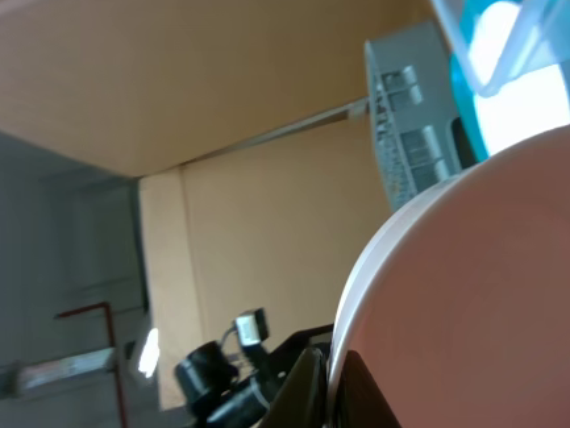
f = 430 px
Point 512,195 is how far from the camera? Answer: 4.2 inches.
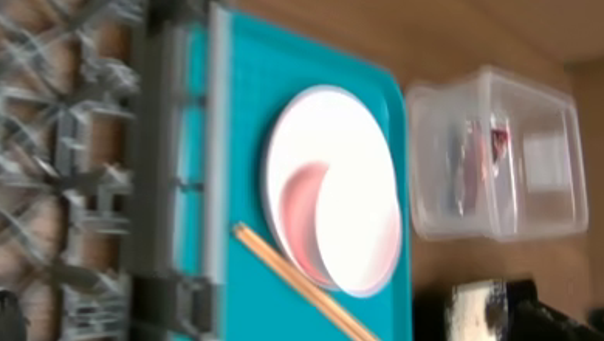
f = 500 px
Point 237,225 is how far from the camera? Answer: 16.3 inches.
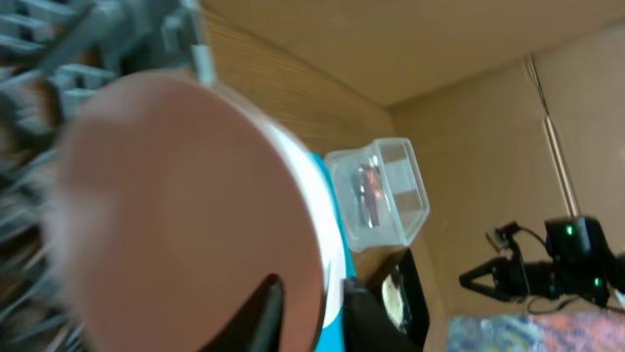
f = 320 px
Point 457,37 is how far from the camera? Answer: 26.6 inches.
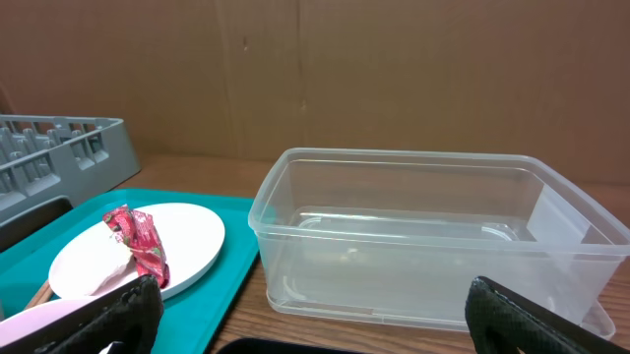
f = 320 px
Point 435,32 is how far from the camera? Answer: 19.8 inches.
